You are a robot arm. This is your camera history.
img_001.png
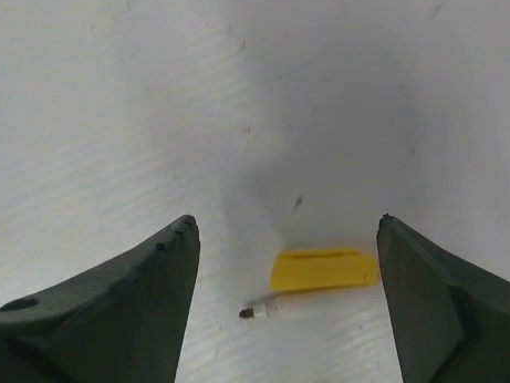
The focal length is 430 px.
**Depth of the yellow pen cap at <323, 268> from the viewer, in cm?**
17 cm

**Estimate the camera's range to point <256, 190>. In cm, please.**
17 cm

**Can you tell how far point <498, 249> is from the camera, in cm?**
16 cm

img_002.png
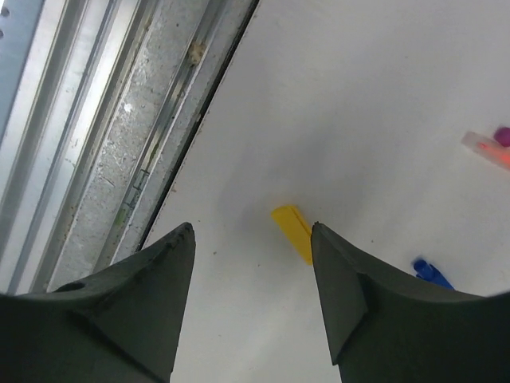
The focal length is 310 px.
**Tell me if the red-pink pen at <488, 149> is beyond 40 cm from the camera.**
No

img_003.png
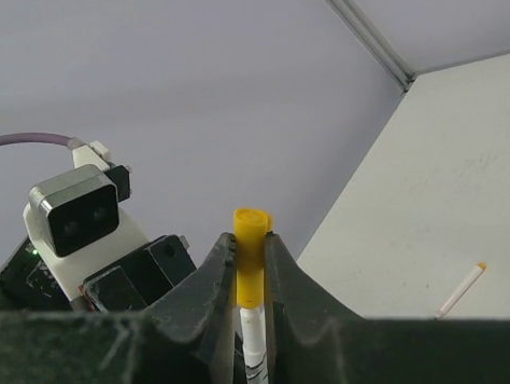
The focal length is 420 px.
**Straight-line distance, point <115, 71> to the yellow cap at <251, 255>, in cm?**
64 cm

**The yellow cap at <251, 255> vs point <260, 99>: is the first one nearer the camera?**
Yes

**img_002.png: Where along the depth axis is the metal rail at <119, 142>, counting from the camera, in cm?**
17 cm

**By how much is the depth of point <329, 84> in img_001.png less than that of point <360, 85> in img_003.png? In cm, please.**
74 cm

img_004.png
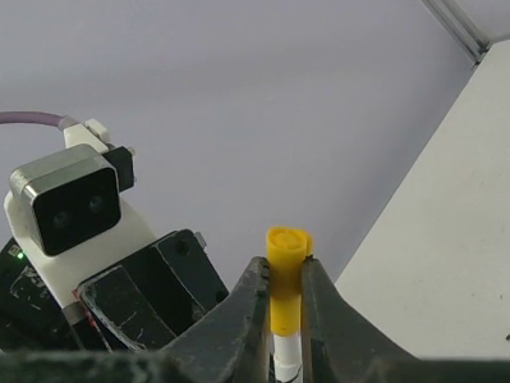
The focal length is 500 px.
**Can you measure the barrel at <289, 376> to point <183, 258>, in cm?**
10 cm

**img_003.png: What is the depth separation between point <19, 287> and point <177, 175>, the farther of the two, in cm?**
48 cm

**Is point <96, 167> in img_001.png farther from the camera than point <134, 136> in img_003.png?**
No

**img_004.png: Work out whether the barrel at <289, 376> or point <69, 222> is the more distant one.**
Point <69, 222>

